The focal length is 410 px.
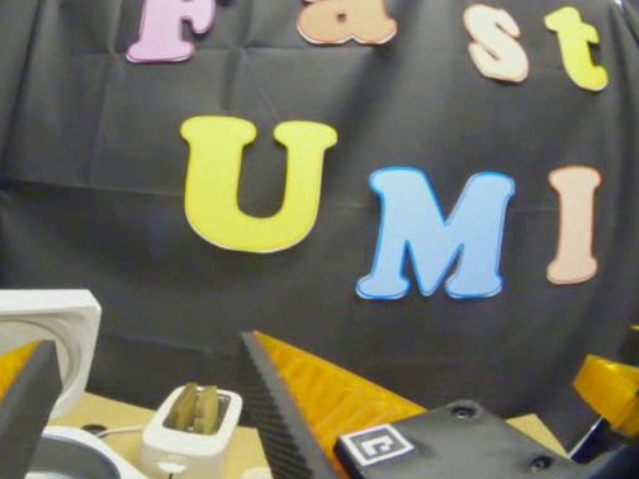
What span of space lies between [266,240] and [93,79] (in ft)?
2.123

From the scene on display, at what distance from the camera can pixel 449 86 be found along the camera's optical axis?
35.89 inches

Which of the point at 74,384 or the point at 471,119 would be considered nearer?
the point at 74,384

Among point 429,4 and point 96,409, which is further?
point 429,4

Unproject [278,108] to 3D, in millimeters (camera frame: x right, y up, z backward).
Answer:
(-83, 338, -887)

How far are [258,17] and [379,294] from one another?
0.808 meters

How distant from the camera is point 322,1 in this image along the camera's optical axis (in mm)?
882

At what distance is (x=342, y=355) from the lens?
3.004 feet

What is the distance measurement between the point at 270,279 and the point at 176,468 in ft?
1.640

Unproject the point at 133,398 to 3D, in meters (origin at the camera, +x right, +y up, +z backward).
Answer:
(-0.413, -0.480, -0.886)

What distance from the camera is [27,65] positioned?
0.803 m

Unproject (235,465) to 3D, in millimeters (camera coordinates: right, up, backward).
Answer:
(-103, -524, -701)

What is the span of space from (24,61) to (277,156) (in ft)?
2.597

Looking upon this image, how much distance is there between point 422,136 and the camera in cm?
91.1

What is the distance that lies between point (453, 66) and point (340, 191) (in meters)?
0.469

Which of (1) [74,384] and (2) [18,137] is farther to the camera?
(2) [18,137]

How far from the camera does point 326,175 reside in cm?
90.0

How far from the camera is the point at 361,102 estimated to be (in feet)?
2.951

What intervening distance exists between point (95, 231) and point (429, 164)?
0.809 metres

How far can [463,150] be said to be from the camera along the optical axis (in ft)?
3.014

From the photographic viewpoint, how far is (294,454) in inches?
3.60
